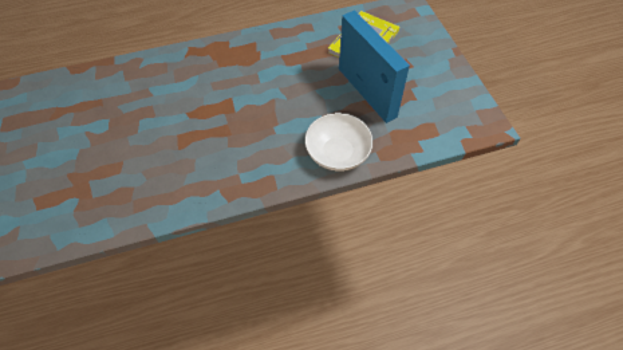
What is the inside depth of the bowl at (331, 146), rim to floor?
0.04 m.

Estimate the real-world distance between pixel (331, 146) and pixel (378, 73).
0.19 m.

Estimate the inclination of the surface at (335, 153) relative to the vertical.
89°.

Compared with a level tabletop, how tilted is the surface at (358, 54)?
90°.

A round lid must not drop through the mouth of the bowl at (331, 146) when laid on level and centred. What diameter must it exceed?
0.14 m.

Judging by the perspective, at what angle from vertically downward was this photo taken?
31°.

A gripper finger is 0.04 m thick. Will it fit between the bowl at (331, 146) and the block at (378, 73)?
Yes.

